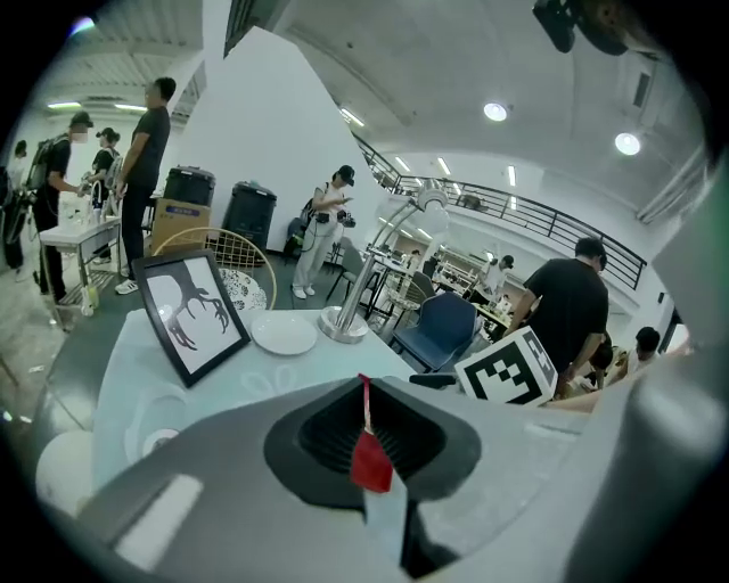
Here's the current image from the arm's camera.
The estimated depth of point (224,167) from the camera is 5 feet.
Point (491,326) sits 9 feet from the camera.
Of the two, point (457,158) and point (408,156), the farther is point (408,156).
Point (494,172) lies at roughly 10 feet from the camera.
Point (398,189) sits 16 feet from the camera.
